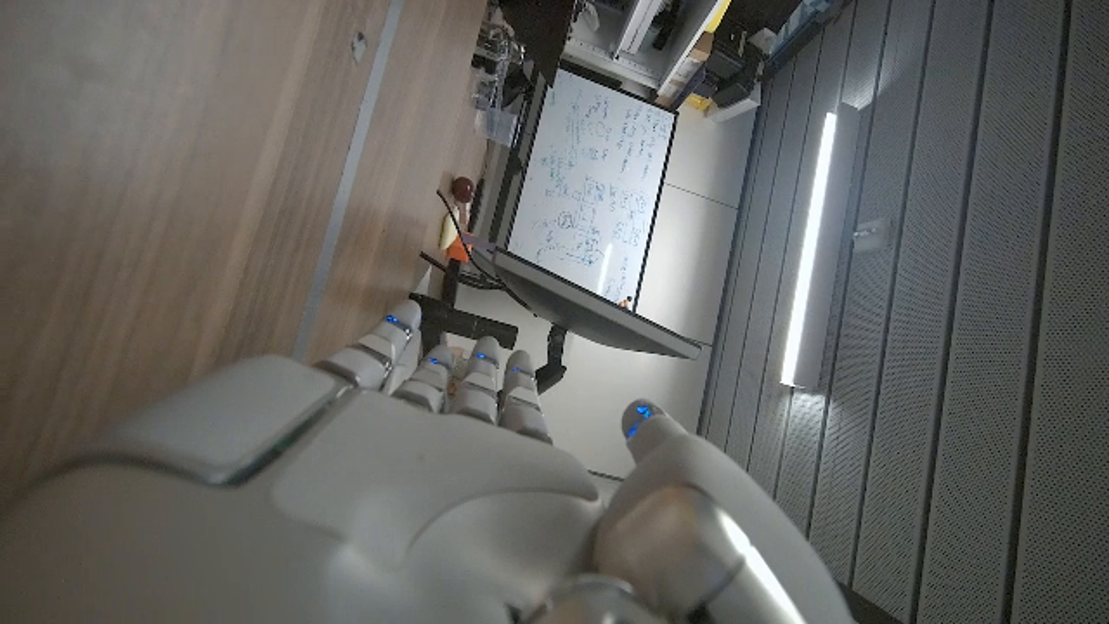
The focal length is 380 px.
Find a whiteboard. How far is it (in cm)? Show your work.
Position in the image: (591, 189)
Endpoints: (528, 169), (655, 202)
Apparent span = sqrt((655 - 528)^2 + (202 - 169)^2) = 131 px
Actual span: about 68.5 cm
Depth = focal length * actual span / apparent span = 380 * 68.5 / 131 = 198.7 cm
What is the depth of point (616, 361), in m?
2.260
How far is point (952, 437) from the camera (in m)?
1.130
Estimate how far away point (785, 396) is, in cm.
173.9
